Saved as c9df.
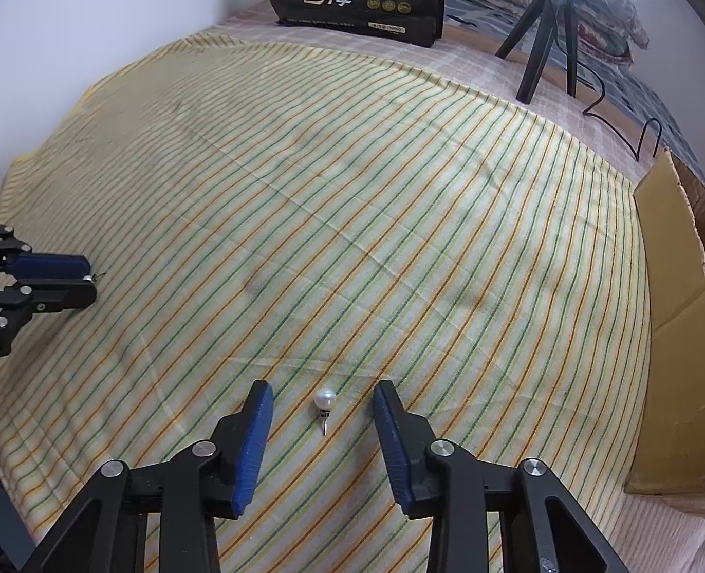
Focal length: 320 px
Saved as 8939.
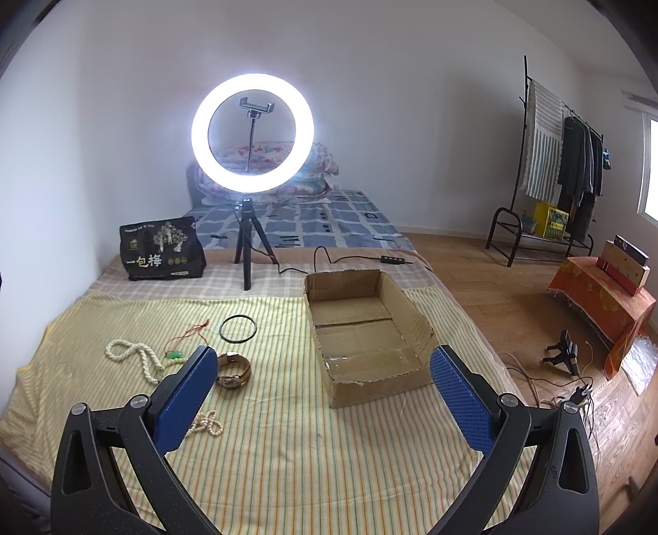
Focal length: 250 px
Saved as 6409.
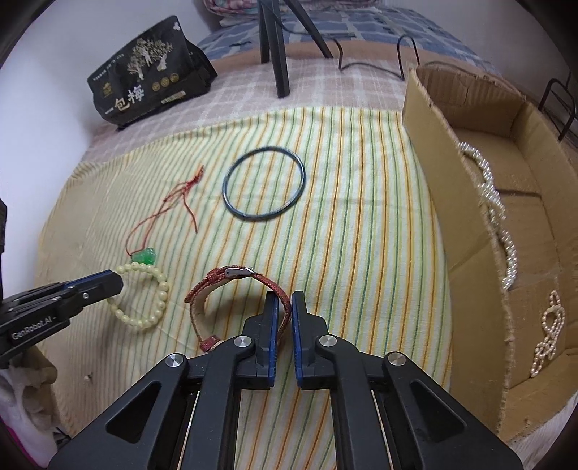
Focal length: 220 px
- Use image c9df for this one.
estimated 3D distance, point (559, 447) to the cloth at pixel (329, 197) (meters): 0.17
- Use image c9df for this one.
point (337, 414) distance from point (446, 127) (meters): 0.20
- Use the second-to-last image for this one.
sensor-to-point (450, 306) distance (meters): 0.51
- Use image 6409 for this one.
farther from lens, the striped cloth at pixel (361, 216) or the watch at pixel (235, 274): striped cloth
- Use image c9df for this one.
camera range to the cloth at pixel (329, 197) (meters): 0.17
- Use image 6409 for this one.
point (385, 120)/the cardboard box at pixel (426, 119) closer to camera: cardboard box at pixel (426, 119)
